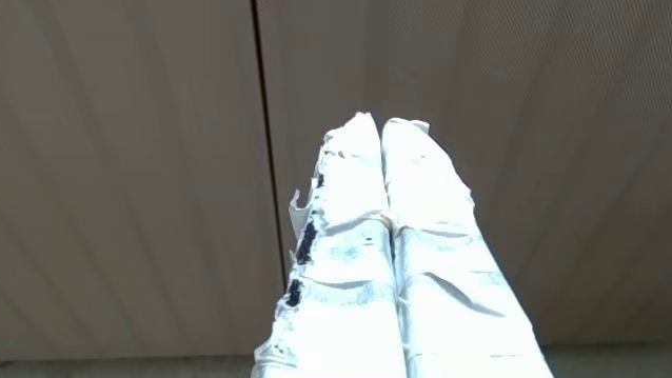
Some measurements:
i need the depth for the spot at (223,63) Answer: 34.6 cm
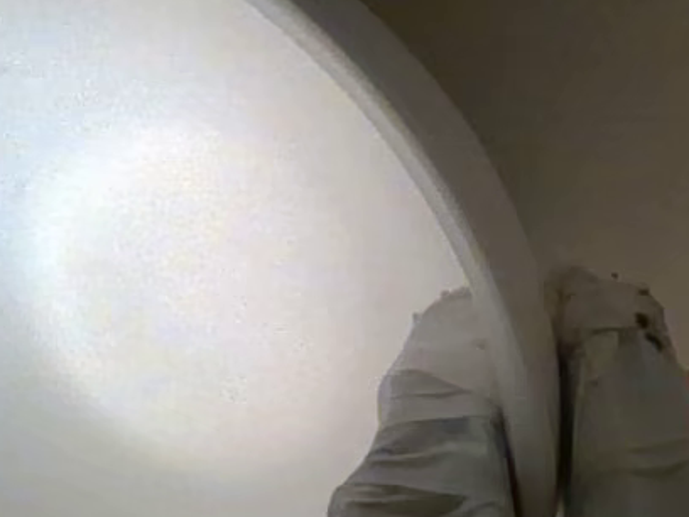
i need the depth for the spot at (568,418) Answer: 10.4 cm
